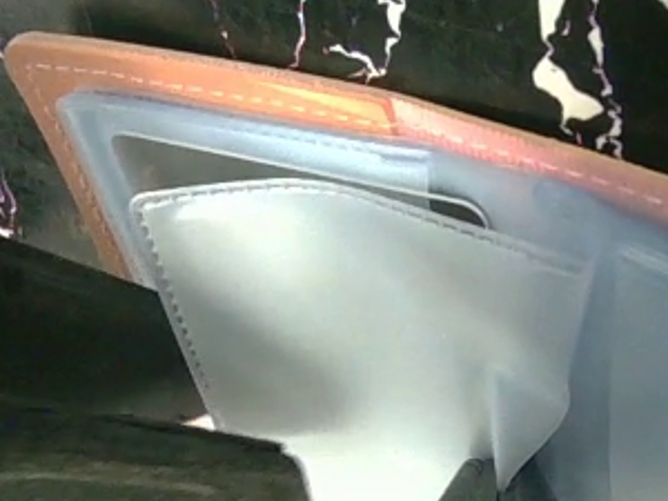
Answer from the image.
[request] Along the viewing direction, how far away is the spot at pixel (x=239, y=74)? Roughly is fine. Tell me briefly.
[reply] The depth is 12 centimeters.
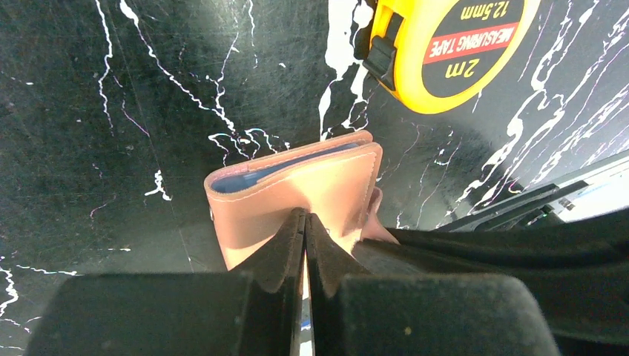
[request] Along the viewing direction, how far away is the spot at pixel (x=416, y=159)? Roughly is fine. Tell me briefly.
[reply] The depth is 18 centimeters.
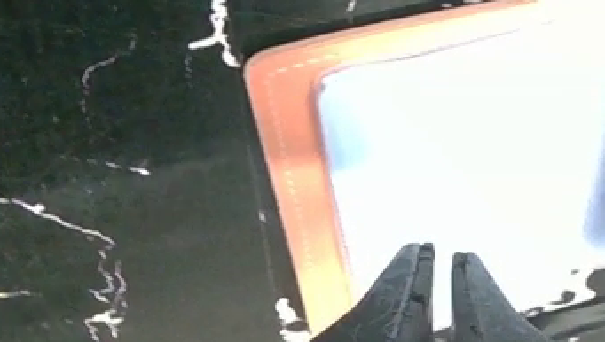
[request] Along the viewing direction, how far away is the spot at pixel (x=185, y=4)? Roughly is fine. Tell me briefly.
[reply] The depth is 14 centimeters.
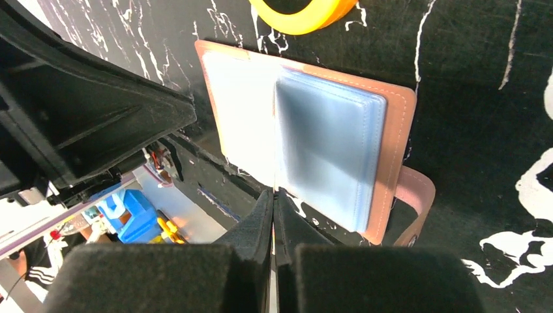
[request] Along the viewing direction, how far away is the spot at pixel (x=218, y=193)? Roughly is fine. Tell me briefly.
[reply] The depth is 37 centimeters.
